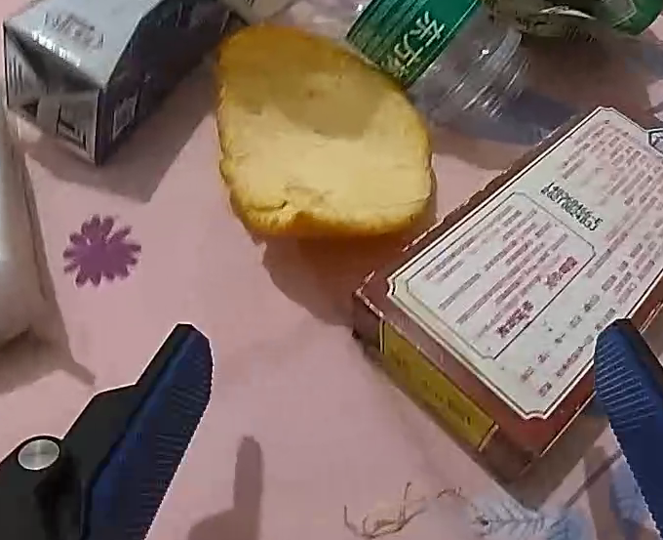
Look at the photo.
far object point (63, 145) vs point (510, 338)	point (63, 145)
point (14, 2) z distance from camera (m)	0.284
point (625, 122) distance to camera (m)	0.169
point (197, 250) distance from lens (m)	0.182
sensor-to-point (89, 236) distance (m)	0.185
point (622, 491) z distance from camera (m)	0.136
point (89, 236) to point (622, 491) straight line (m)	0.175
